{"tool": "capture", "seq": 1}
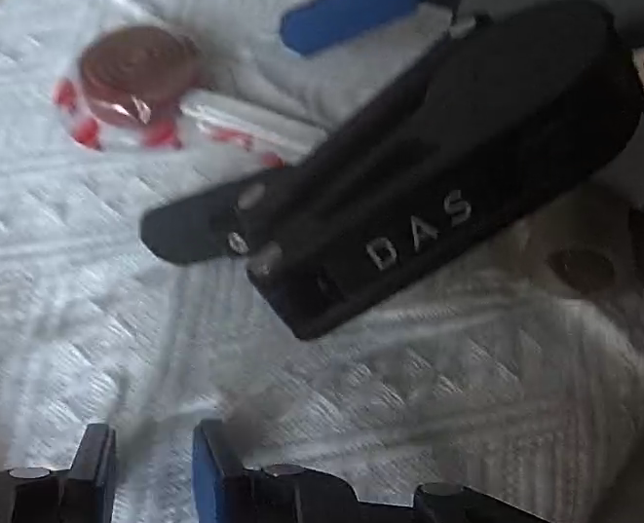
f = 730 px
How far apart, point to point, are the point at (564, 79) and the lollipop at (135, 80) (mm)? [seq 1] 145 millimetres
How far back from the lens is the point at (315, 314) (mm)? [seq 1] 139 millimetres
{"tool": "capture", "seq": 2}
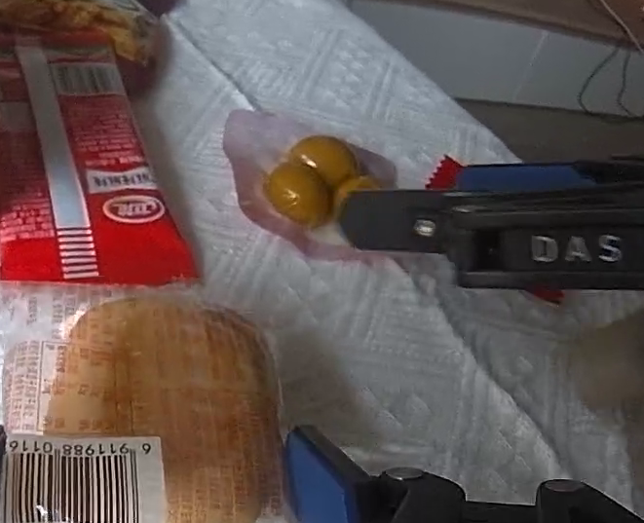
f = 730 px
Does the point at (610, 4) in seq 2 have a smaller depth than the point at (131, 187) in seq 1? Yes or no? no
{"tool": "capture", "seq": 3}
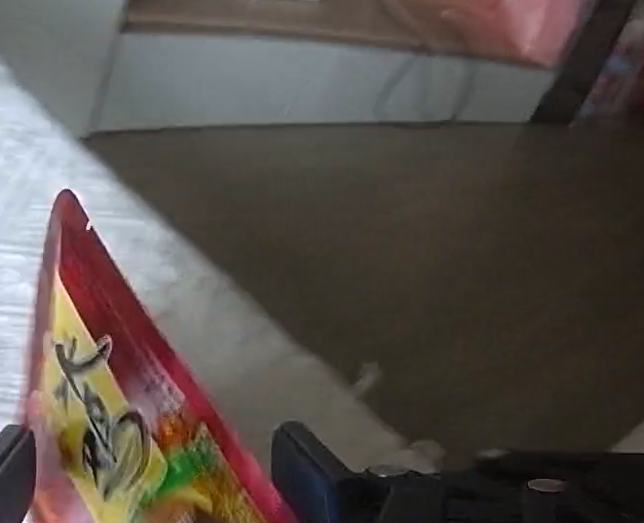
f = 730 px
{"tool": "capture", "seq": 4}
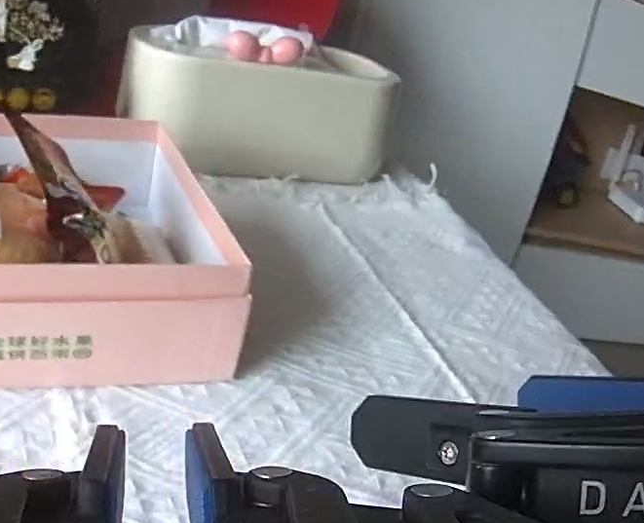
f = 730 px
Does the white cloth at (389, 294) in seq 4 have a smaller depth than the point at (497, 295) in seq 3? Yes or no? yes
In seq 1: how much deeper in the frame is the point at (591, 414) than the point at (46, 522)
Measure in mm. 100 millimetres
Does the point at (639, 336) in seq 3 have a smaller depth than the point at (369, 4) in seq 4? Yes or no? no
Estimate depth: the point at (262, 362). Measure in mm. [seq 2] 157 millimetres
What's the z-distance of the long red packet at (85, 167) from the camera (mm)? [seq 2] 243 millimetres
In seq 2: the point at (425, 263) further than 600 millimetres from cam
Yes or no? no
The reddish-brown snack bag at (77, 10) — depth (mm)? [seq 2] 312 millimetres
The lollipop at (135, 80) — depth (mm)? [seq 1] 223 millimetres
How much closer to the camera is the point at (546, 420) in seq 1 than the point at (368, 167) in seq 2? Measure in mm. 134 millimetres
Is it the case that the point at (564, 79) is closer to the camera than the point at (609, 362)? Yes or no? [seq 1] yes
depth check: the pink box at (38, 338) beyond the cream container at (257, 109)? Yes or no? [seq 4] no
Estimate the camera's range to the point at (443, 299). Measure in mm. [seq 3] 1431 millimetres
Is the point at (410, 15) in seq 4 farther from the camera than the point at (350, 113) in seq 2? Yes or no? yes
